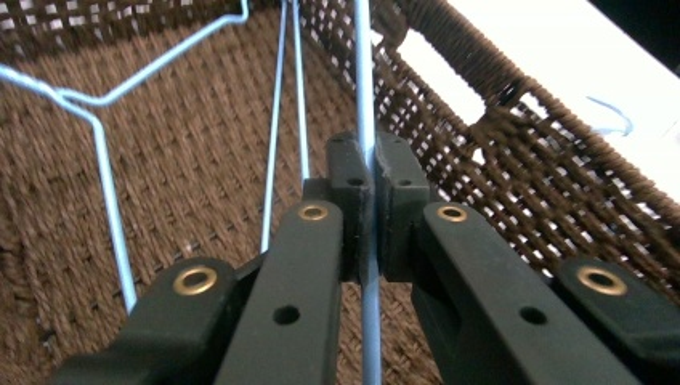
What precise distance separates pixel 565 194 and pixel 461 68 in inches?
3.87

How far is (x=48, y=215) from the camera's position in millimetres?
187

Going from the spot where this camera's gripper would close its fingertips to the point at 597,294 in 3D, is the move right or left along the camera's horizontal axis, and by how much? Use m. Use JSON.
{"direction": "right", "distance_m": 0.039}

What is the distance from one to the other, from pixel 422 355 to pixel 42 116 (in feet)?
0.900

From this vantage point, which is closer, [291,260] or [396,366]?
[291,260]

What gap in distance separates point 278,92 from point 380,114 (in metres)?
0.084

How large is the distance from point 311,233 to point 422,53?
1.139 ft

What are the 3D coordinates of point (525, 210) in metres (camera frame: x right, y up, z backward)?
(0.118, -0.012, -0.221)

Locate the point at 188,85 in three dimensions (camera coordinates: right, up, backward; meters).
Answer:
(-0.111, 0.079, -0.254)

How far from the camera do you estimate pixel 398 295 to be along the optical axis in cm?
22.6

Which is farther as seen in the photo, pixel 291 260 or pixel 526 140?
pixel 526 140

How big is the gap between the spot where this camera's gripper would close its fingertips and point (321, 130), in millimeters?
171

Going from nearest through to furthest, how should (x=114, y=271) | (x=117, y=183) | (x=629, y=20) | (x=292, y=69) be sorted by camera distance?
1. (x=114, y=271)
2. (x=117, y=183)
3. (x=292, y=69)
4. (x=629, y=20)

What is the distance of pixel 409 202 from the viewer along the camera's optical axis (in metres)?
0.086

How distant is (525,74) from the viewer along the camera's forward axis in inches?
7.70

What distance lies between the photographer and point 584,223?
0.198 m

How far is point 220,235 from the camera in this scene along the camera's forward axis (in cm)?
21.1

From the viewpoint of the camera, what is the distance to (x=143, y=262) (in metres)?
0.191

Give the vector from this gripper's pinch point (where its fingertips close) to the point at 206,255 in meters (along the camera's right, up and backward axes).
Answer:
(-0.083, -0.041, -0.095)

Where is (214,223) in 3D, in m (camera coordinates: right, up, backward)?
(-0.077, -0.019, -0.213)

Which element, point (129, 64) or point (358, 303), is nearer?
point (358, 303)

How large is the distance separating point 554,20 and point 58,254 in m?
0.629

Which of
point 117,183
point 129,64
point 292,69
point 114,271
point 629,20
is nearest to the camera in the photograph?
point 114,271

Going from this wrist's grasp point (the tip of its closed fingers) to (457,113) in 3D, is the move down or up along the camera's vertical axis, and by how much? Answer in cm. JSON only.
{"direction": "up", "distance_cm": 5.0}

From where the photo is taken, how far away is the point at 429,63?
1.193 feet

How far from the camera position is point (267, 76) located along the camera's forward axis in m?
0.281
